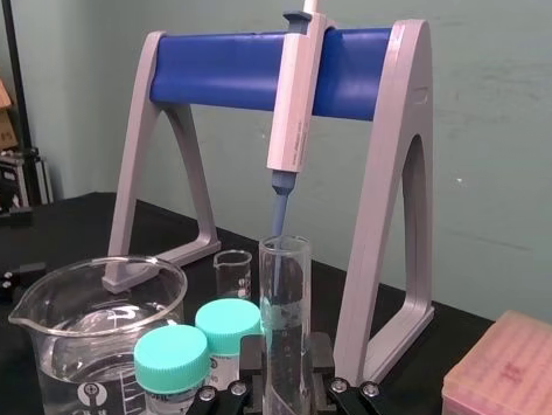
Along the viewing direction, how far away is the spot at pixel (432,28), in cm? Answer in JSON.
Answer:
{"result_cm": 68.7}
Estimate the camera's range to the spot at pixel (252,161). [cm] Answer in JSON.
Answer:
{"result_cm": 99.3}
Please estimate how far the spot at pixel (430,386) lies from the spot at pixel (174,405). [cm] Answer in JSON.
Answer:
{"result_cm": 23.7}
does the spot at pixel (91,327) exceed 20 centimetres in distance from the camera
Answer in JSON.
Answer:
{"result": true}
